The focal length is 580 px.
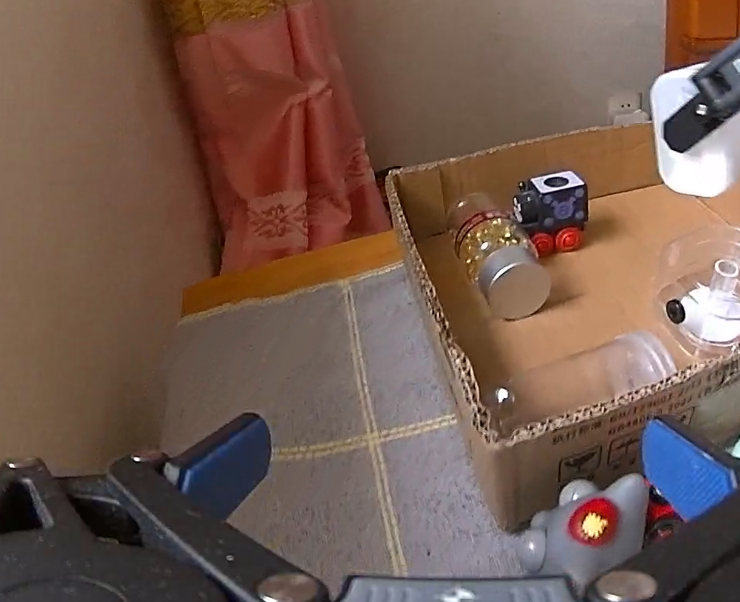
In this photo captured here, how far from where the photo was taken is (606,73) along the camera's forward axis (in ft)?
3.61

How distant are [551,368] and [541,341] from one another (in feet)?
0.09

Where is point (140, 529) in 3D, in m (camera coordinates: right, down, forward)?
(-0.038, 0.037, 0.084)

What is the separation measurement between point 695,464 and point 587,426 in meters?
0.11

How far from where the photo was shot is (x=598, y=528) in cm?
17.6

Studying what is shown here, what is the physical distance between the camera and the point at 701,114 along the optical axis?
0.669 ft

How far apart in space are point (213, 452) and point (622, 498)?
14.9 cm

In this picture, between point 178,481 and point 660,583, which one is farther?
point 178,481

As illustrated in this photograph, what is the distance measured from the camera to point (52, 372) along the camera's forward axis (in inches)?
13.32

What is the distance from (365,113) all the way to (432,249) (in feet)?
2.51

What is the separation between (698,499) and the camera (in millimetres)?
97

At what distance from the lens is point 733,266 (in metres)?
0.28

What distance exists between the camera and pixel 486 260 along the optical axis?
327 mm

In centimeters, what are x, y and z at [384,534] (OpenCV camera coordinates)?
(0.4, 11.4, 26.6)

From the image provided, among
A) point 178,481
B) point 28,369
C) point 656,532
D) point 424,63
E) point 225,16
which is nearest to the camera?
point 178,481

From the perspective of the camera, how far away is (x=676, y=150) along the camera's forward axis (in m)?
0.23

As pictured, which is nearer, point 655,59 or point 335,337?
point 335,337

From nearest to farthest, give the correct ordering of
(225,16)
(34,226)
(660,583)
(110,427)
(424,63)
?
(660,583)
(34,226)
(110,427)
(225,16)
(424,63)

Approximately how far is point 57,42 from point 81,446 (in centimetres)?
32.2

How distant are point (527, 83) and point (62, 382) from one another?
41.44 inches

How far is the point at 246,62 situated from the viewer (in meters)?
0.71

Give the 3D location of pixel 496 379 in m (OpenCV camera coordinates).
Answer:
(0.067, 0.042, 0.303)

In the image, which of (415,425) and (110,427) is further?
(110,427)
